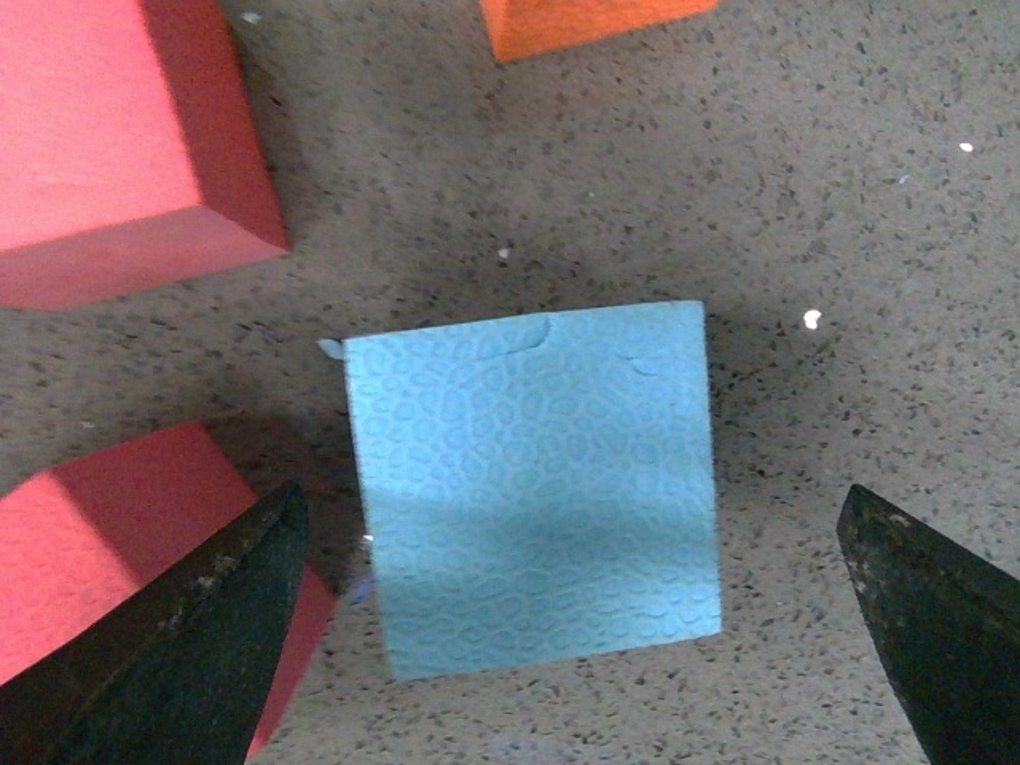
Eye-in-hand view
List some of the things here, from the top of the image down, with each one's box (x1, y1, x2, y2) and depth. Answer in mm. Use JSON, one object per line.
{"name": "red block", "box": [0, 0, 287, 309], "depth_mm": 95}
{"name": "blue square block", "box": [344, 301, 720, 679], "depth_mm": 102}
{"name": "red block", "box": [0, 424, 336, 754], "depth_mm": 99}

